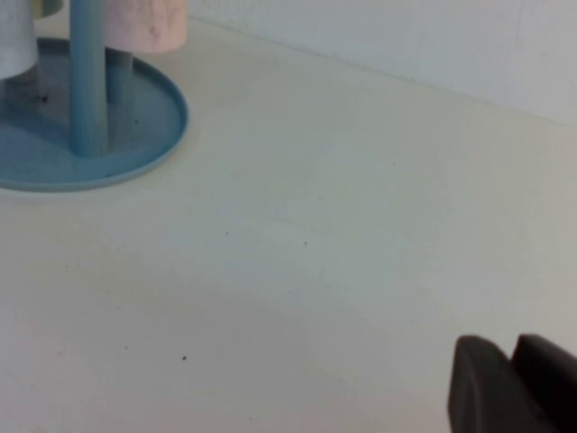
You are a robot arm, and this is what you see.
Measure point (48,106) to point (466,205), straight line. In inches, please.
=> Roughly 13.0 inches in a straight line.
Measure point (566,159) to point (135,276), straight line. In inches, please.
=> Roughly 16.9 inches in a straight line.
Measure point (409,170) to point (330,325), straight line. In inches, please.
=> Roughly 7.5 inches in a straight line.
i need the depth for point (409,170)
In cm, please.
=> It's about 45.6 centimetres away.
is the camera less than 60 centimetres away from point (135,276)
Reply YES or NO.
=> YES
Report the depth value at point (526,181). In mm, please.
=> It's about 484 millimetres away.
